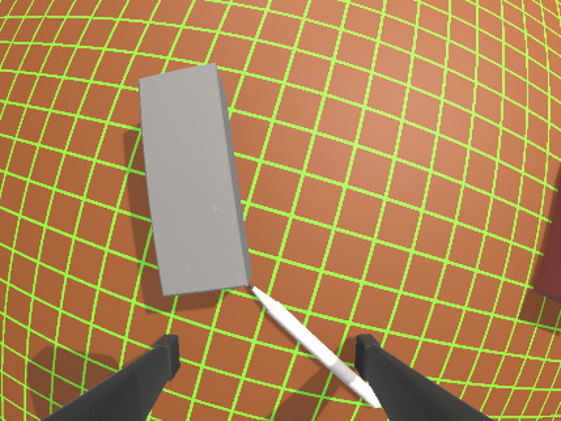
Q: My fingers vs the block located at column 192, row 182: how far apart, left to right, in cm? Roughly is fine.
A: Left by 3 cm.
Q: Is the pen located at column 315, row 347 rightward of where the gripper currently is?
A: Yes.
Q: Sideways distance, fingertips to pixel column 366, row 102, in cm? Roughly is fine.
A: Right by 5 cm.
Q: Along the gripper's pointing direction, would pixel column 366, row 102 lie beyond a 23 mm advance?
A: No.
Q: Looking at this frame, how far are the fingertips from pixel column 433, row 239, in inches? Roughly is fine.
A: 4 in.
